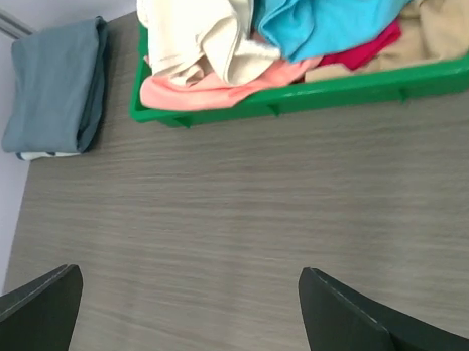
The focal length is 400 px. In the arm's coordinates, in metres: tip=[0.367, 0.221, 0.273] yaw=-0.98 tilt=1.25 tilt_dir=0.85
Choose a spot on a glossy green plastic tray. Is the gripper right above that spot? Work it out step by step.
Glossy green plastic tray: pixel (449, 77)
Spot straight below the gripper: (367, 315)
Gap right in the picture ≈ 0.092 m
Gap up in the picture ≈ 0.166 m
Picture right, in the arm's axes = (cos(yaw), sin(yaw)) = (cos(-0.98), sin(-0.98)) = (0.557, -0.830)
Picture up, in the arm's axes = (-sin(yaw), cos(yaw)) = (0.830, 0.557)
Move = gap right × picture right + gap up × picture up = 0.092 × (0.557, -0.830) + 0.166 × (0.830, 0.557) = (0.189, 0.016) m
New position = tip + move = (0.367, 0.221) + (0.189, 0.016) = (0.556, 0.237) m
Length of the move = √(0.189² + 0.016²) = 0.190 m
Lined up (within 0.02 m)? 0.190 ≥ 0.02, so no
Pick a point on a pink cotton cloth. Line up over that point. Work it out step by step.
Pink cotton cloth: pixel (209, 93)
Spot straight below the gripper: (367, 315)
Gap right in the picture ≈ -0.104 m
Gap up in the picture ≈ 0.218 m
Picture right, in the arm's axes = (cos(yaw), sin(yaw)) = (cos(-0.98), sin(-0.98)) = (0.557, -0.830)
Picture up, in the arm's axes = (-sin(yaw), cos(yaw)) = (0.830, 0.557)
Move = gap right × picture right + gap up × picture up = -0.104 × (0.557, -0.830) + 0.218 × (0.830, 0.557) = (0.123, 0.208) m
New position = tip + move = (0.367, 0.221) + (0.123, 0.208) = (0.490, 0.429) m
Length of the move = √(0.123² + 0.208²) = 0.242 m
Lined up before moving (within 0.02 m)? 0.242 ≥ 0.02, so no
